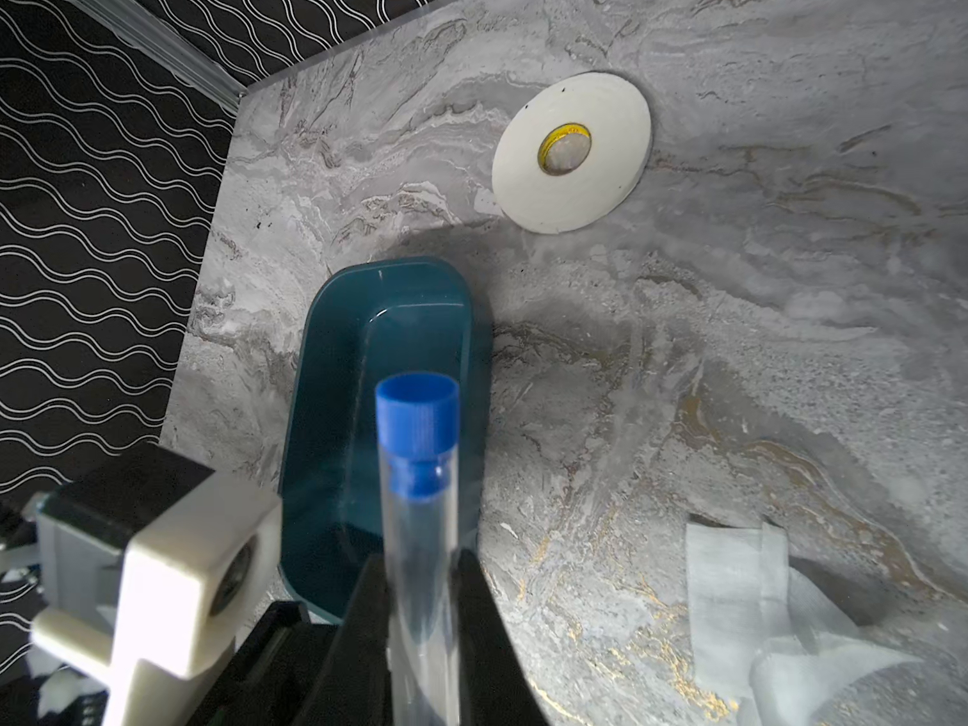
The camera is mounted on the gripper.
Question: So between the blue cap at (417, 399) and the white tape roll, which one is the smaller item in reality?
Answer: the blue cap

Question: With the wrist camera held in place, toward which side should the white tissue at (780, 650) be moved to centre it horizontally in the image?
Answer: left

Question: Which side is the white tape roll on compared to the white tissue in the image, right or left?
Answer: left

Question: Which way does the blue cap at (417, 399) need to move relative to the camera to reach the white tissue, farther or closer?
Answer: farther

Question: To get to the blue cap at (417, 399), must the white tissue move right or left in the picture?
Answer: left

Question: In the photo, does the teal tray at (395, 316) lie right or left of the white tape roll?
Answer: left

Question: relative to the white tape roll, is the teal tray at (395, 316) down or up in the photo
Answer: down

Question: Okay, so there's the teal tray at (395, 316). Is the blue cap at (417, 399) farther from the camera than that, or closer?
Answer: closer

